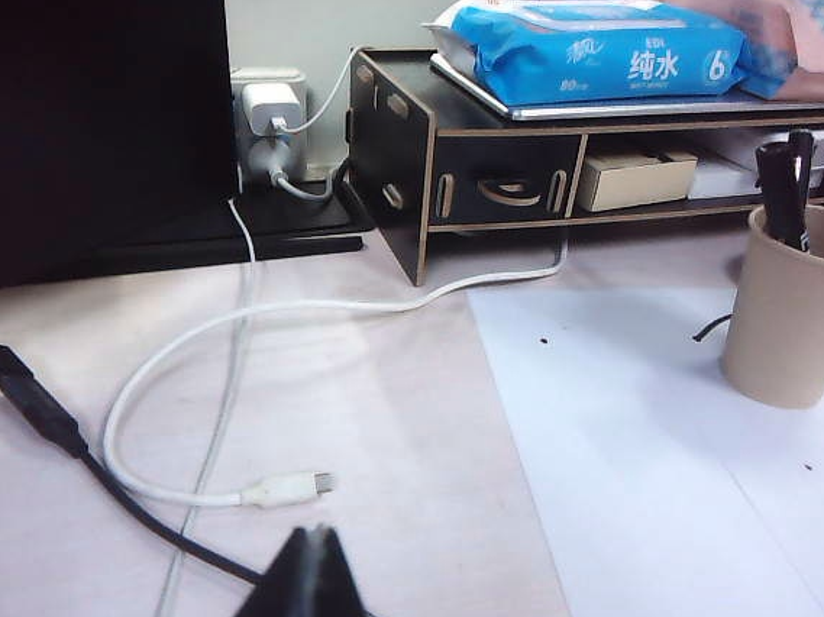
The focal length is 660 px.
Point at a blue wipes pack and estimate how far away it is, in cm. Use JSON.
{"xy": [540, 52], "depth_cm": 40.1}
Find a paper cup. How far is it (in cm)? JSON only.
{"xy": [776, 361], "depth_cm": 34.8}
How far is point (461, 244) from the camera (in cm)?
51.1
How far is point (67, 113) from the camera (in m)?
0.338
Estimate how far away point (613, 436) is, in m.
0.333
